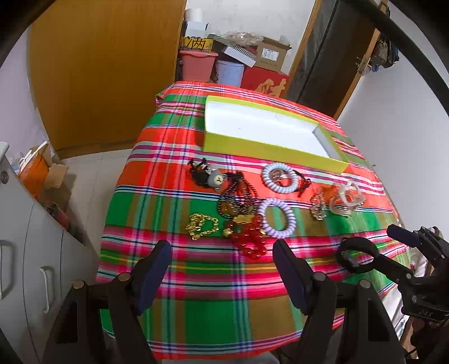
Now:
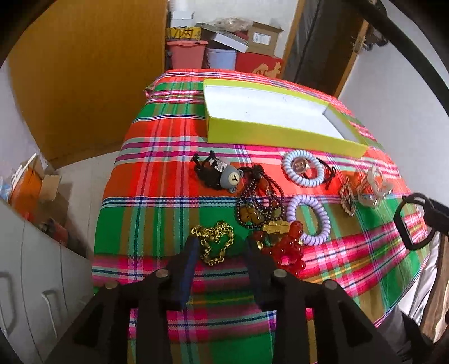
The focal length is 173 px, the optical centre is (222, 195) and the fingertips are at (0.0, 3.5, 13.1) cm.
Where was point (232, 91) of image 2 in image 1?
[231, 108]
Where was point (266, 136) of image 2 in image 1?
[251, 150]
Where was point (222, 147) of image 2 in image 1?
[214, 156]
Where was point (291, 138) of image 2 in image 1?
[274, 153]
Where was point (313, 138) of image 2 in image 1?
[294, 154]
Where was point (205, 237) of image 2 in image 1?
[193, 220]
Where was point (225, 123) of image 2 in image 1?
[218, 137]
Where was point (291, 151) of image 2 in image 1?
[271, 163]
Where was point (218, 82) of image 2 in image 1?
[220, 99]
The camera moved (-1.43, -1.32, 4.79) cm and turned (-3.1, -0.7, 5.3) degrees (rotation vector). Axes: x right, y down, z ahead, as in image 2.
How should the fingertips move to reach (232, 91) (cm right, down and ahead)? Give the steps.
Match in image 1: (231, 108)
Lens distortion: too large to triangulate
Depth by eye ≈ 27.0 cm
Right of the camera ≈ 1.7 cm
Down from the camera ≈ -18.7 cm
Offset = (right, down, depth) - fingertips = (1.7, -18.7, 27.0) - (0.0, 3.5, 13.1) = (1.7, -22.2, 13.9) cm
If I closed now, would that point be between the fingertips? no
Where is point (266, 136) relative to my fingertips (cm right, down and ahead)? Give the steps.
Match in image 1: (251, 150)
Lens distortion: too large to triangulate
Depth by eye ≈ 19.0 cm
Right of the camera ≈ 5.1 cm
Down from the camera ≈ -6.9 cm
Offset = (right, down, depth) - fingertips = (5.1, -6.9, 19.0) - (0.0, 3.5, 13.1) = (5.1, -10.4, 5.9) cm
If I closed now, would that point be between the fingertips? no
